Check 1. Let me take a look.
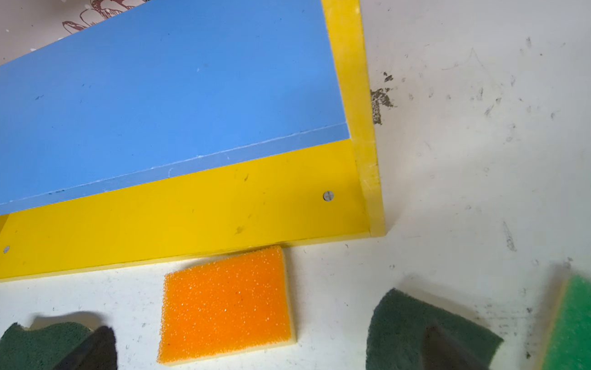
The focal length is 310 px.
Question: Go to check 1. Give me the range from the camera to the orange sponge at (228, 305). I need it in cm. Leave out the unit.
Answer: 25.4

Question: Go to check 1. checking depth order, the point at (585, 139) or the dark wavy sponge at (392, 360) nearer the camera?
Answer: dark wavy sponge at (392, 360)

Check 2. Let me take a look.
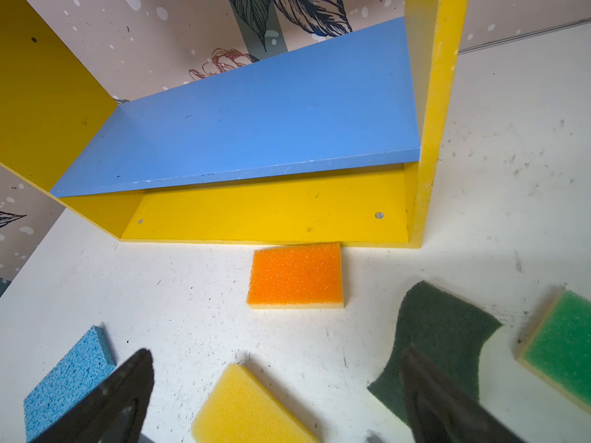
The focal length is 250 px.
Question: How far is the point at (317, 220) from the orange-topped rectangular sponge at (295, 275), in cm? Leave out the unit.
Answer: 7.9

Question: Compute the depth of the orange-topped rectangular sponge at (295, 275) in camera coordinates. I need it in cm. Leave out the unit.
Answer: 30.1

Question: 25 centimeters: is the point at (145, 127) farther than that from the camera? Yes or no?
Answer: yes

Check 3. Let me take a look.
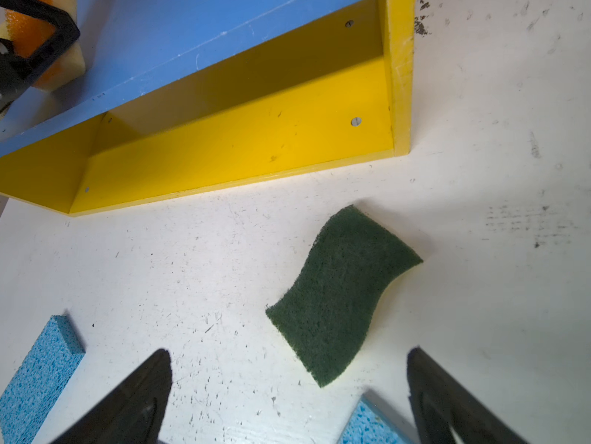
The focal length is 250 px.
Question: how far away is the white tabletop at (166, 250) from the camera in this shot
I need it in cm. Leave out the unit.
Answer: 30.0

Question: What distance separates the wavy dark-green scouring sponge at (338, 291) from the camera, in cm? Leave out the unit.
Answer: 18.8

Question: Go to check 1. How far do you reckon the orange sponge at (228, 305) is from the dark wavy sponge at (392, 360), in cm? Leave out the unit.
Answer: 12.6

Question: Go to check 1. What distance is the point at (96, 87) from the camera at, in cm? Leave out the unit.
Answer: 23.8

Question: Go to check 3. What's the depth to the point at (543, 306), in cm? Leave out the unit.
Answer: 16.1

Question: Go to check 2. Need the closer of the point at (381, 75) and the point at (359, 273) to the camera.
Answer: point at (381, 75)

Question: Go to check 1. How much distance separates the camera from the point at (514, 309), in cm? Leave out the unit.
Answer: 22.3

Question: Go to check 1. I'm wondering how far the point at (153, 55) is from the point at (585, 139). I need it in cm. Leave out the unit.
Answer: 34.7

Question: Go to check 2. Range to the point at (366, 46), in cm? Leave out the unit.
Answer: 28.2

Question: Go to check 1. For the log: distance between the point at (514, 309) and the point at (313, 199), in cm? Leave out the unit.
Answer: 15.8

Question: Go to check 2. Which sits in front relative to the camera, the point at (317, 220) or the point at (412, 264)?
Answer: point at (412, 264)

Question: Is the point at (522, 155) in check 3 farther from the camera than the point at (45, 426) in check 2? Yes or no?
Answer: no

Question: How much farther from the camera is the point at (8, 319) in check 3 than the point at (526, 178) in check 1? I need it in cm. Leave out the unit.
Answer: 12.8

